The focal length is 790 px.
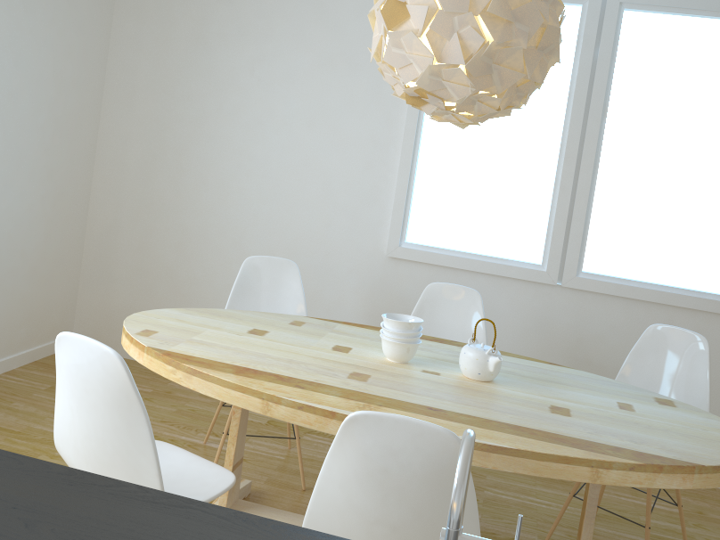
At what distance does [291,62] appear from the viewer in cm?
444

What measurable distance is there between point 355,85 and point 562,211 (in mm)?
1329

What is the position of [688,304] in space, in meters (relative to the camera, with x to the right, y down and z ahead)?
(1.68, 0.17, 4.13)

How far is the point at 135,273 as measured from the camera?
479 centimetres

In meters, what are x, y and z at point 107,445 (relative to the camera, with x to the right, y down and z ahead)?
(-0.63, 0.44, 2.01)

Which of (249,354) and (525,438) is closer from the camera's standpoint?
(525,438)

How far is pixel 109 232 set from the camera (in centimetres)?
479

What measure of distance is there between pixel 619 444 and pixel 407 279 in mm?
2206

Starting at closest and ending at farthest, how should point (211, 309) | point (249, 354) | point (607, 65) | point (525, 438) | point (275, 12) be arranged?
1. point (525, 438)
2. point (249, 354)
3. point (211, 309)
4. point (607, 65)
5. point (275, 12)

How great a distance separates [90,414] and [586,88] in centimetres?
309

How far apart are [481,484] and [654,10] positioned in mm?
2522

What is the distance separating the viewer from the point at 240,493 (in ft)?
10.5

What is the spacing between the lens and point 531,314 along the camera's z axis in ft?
14.2

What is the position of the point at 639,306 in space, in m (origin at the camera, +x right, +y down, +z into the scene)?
(1.46, 0.18, 4.22)

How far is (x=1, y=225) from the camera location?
401 centimetres

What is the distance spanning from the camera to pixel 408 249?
14.4ft

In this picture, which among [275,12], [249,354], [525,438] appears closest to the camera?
[525,438]

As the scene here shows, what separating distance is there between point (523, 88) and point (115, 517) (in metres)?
1.88

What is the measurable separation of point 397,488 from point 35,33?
327cm

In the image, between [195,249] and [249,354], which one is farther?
[195,249]

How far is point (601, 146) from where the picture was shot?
13.5ft

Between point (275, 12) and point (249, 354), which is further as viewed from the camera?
point (275, 12)

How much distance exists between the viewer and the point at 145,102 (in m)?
4.65
